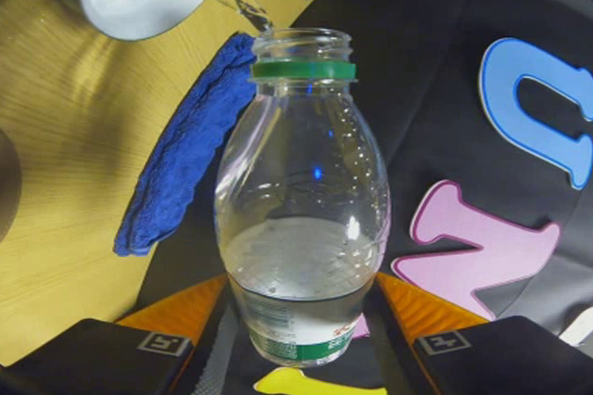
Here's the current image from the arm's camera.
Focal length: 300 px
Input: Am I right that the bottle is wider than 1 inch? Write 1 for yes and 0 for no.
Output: 1
